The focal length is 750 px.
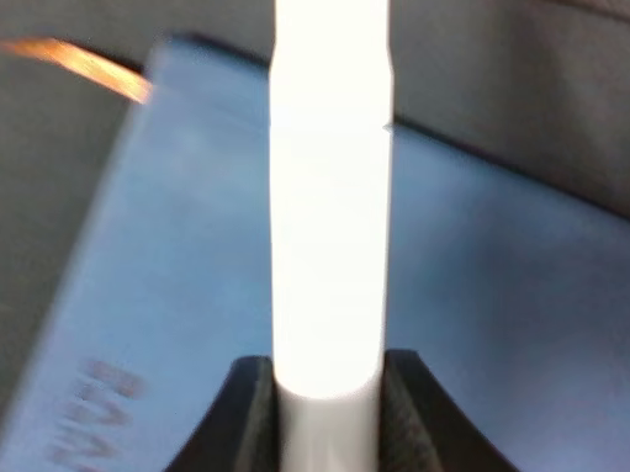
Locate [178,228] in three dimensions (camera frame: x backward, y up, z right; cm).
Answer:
(-21.4, 0.2, -3.9)

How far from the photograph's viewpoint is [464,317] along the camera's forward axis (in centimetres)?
22.2

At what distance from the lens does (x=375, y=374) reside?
0.110m

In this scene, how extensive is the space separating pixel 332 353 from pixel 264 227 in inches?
4.34

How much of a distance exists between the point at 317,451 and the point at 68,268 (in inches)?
5.98

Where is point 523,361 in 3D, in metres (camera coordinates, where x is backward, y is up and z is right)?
(-0.227, -0.038, 0.062)

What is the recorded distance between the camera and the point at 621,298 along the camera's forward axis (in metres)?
0.222

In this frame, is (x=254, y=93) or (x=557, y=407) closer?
(x=254, y=93)

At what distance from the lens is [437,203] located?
0.213 m

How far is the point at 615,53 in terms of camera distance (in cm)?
21.5

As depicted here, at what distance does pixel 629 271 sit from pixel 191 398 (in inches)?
5.31

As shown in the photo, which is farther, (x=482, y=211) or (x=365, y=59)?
(x=482, y=211)

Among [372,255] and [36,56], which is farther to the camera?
[36,56]

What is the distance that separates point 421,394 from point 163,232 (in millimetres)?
127

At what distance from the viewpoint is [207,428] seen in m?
0.096

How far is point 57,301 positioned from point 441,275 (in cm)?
12.2

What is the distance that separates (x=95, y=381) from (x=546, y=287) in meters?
0.138

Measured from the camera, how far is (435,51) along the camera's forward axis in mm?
215

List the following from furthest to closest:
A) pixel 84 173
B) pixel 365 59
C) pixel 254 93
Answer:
pixel 84 173 → pixel 254 93 → pixel 365 59

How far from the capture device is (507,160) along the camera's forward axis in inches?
8.79

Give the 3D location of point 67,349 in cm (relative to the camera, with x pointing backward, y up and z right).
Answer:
(-22.6, -3.4, -7.5)

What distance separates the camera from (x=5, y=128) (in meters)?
0.223

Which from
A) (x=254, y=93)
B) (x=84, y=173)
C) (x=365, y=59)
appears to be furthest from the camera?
(x=84, y=173)
